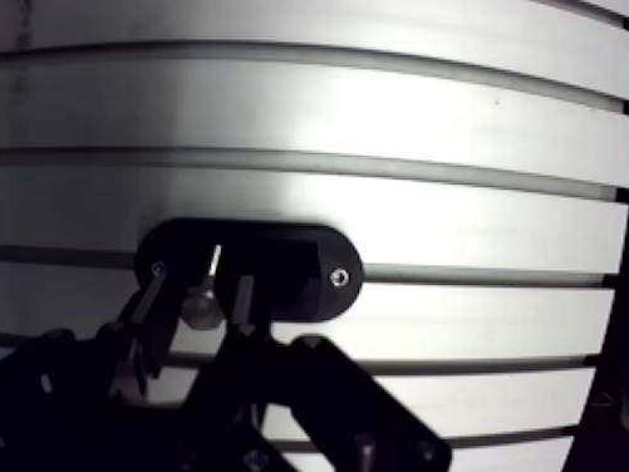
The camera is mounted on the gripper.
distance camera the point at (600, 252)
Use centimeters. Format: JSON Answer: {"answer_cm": 23.7}
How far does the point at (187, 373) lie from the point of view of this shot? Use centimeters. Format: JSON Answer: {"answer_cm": 23.0}
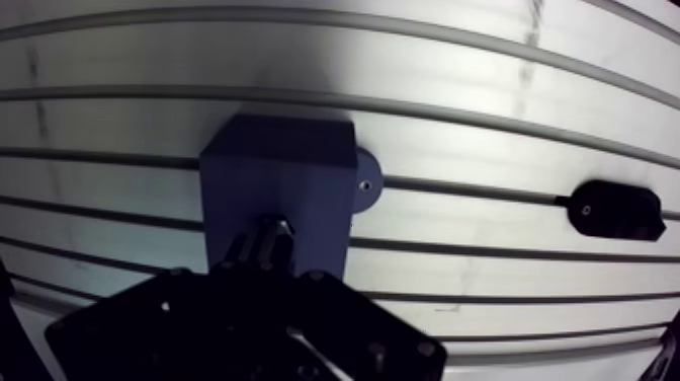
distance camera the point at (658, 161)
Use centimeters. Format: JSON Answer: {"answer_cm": 24.4}
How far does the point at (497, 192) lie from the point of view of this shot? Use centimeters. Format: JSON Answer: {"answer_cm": 26.2}
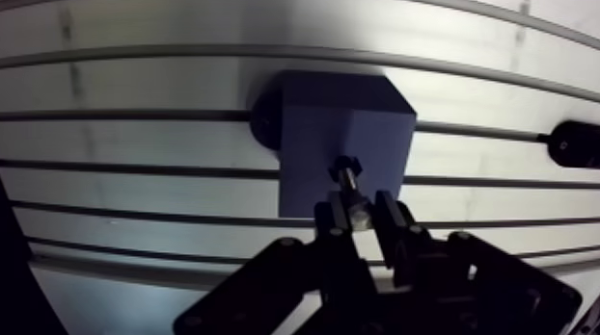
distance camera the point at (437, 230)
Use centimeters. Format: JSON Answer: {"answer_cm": 33.6}
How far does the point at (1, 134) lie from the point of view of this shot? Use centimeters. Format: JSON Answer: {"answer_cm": 26.2}
